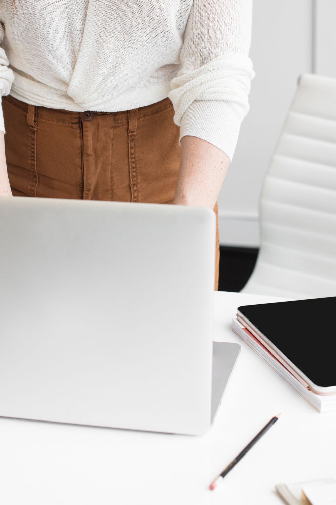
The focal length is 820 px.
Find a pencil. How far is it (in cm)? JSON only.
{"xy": [243, 453], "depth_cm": 83.6}
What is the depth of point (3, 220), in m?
0.822
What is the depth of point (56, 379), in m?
0.859
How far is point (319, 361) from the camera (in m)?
0.937
